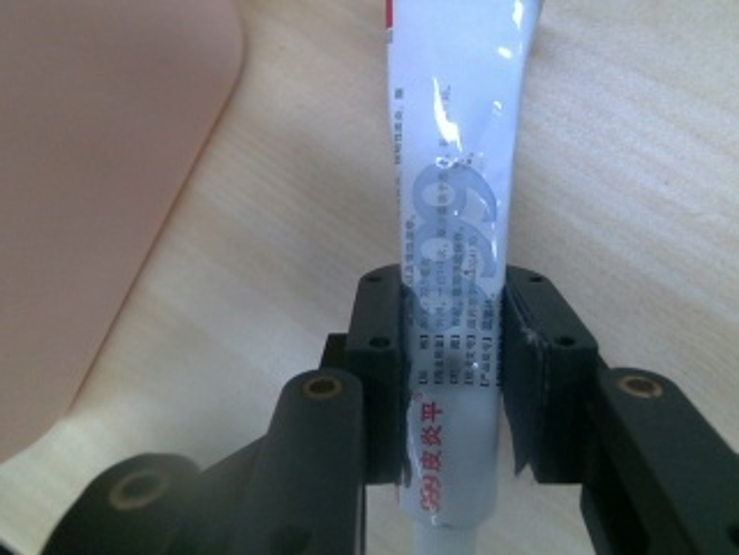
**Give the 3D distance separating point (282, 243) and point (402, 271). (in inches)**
2.1

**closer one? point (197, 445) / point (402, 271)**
point (402, 271)

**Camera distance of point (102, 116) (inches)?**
3.8

